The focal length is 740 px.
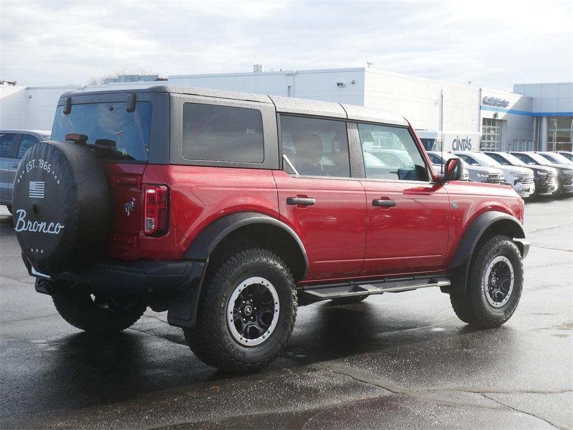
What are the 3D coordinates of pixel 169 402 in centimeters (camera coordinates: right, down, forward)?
(-75, 120, 473)

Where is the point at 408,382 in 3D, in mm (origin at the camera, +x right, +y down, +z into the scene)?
(876, 1206, 5301)

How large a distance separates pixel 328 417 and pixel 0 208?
1674cm

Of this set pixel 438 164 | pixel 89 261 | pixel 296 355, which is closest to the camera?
pixel 89 261

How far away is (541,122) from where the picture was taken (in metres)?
70.5

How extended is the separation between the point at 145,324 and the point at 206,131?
2439mm

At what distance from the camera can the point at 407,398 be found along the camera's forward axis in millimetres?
4930

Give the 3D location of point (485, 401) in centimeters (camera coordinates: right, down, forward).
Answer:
(133, 125, 493)

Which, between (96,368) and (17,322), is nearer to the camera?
(96,368)

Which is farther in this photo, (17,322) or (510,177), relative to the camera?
(510,177)

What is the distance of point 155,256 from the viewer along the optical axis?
197 inches

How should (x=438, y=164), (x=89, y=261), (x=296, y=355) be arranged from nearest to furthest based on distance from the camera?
(x=89, y=261) < (x=296, y=355) < (x=438, y=164)

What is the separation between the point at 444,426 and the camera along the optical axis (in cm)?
442

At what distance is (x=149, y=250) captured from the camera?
4996mm

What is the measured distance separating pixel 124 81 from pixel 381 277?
55129 mm

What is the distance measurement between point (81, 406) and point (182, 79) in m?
54.0

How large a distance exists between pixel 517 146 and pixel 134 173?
6702 cm

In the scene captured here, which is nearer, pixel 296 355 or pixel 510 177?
pixel 296 355

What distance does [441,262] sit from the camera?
6.91 m

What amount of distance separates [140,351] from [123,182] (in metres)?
1.59

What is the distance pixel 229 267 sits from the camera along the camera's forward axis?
5176 millimetres

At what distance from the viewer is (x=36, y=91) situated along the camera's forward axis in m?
62.9

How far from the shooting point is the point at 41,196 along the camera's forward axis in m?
5.07
